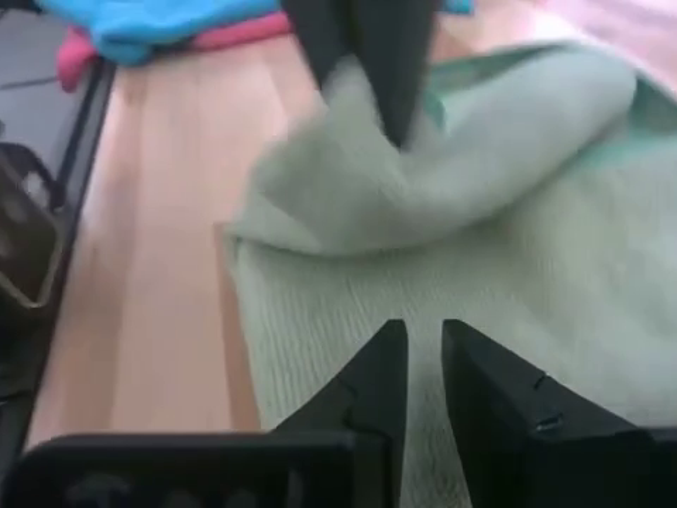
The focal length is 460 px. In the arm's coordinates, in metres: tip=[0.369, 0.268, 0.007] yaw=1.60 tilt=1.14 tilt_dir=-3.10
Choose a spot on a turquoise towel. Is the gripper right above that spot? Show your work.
Turquoise towel: at (131, 26)
Going straight down, the gripper lands at: (423, 374)
Offset right in the image ≈ -0.175 m
Offset up in the image ≈ 0.254 m
Image right, in the arm's axes = (cos(yaw), sin(yaw)) = (cos(1.60), sin(1.60)) = (-0.029, 1.000)
Image up, in the arm's axes = (-sin(yaw), cos(yaw)) = (-1.000, -0.029)
Move = offset right × image right + offset up × image up = -0.175 × (-0.029, 1.000) + 0.254 × (-1.000, -0.029) = (-0.249, -0.182) m
New position = tip + move = (0.369, 0.268) + (-0.249, -0.182) = (0.120, 0.086) m
Distance to move = √((-0.249)² + (-0.182)²) = 0.308 m
Lined up (within 0.02 m)? 0.308 ≥ 0.02, so no
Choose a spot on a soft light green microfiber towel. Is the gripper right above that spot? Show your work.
Soft light green microfiber towel: at (595, 226)
Going straight down, the gripper lands at: (423, 374)
Offset right in the image ≈ 0.064 m
Offset up in the image ≈ 0.056 m
Image right, in the arm's axes = (cos(yaw), sin(yaw)) = (cos(1.60), sin(1.60)) = (-0.029, 1.000)
Image up, in the arm's axes = (-sin(yaw), cos(yaw)) = (-1.000, -0.029)
Move = offset right × image right + offset up × image up = 0.064 × (-0.029, 1.000) + 0.056 × (-1.000, -0.029) = (-0.058, 0.062) m
New position = tip + move = (0.369, 0.268) + (-0.058, 0.062) = (0.311, 0.330) m
Distance to move = √((-0.058)² + 0.062²) = 0.085 m
Lined up (within 0.02 m)? 0.085 ≥ 0.02, so no
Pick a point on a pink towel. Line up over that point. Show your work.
Pink towel: at (270, 26)
Going straight down, the gripper lands at: (423, 374)
Offset right in the image ≈ -0.093 m
Offset up in the image ≈ 0.290 m
Image right, in the arm's axes = (cos(yaw), sin(yaw)) = (cos(1.60), sin(1.60)) = (-0.029, 1.000)
Image up, in the arm's axes = (-sin(yaw), cos(yaw)) = (-1.000, -0.029)
Move = offset right × image right + offset up × image up = -0.093 × (-0.029, 1.000) + 0.290 × (-1.000, -0.029) = (-0.287, -0.101) m
New position = tip + move = (0.369, 0.268) + (-0.287, -0.101) = (0.082, 0.167) m
Distance to move = √((-0.287)² + (-0.101)²) = 0.304 m
Already lined up (within 0.02 m)? 0.304 ≥ 0.02, so no
